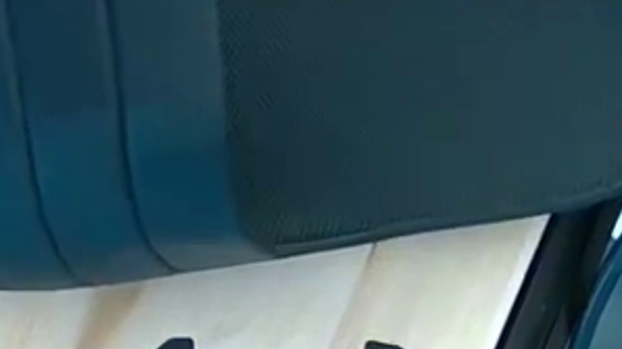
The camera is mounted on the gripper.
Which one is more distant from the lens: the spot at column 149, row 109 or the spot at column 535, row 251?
the spot at column 535, row 251
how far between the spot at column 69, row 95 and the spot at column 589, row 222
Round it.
0.17 m
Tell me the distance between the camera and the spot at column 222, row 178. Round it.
0.16 m
